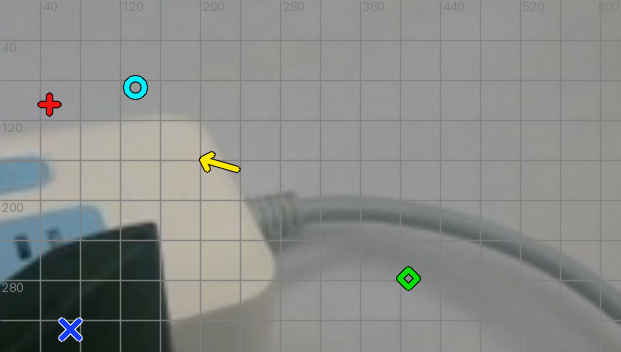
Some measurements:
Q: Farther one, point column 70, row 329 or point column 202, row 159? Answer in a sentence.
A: The farther one is point column 202, row 159.
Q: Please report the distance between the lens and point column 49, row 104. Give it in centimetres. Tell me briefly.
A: 26.4cm, roughly.
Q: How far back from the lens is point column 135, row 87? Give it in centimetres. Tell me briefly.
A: Around 27.6cm.
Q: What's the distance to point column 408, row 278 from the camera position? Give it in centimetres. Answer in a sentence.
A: I'd say 22.2cm.
